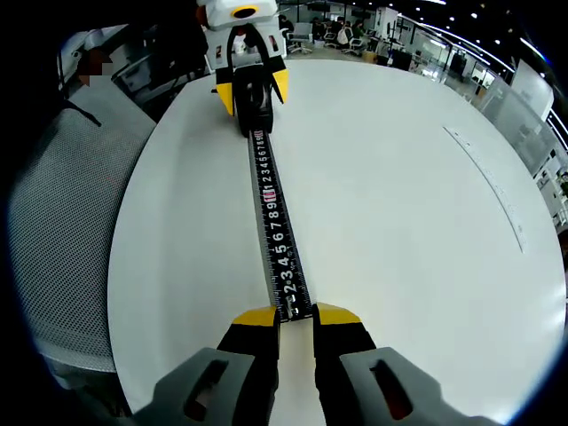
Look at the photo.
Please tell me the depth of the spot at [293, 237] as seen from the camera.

0.142 meters

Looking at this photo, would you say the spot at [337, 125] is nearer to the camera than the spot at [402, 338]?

No

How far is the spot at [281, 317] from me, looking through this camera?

0.110 meters

